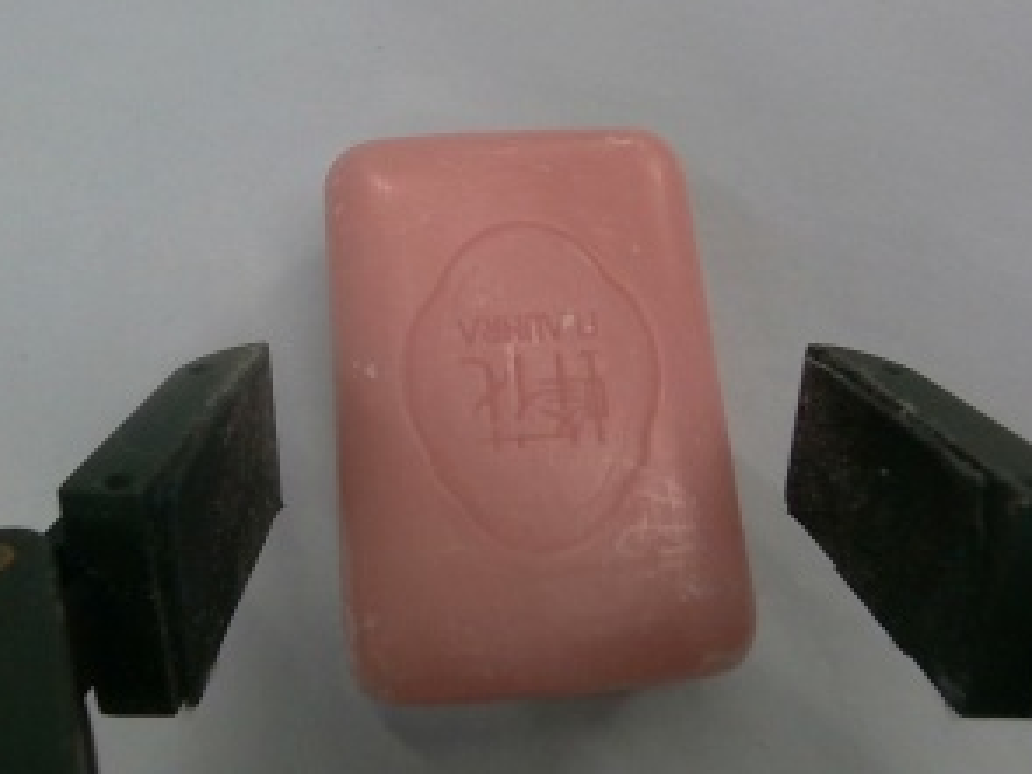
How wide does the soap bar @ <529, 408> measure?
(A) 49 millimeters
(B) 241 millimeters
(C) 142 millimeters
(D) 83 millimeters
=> A
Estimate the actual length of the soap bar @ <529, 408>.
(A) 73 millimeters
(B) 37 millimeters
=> A
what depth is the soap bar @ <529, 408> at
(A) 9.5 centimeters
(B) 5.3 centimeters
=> A
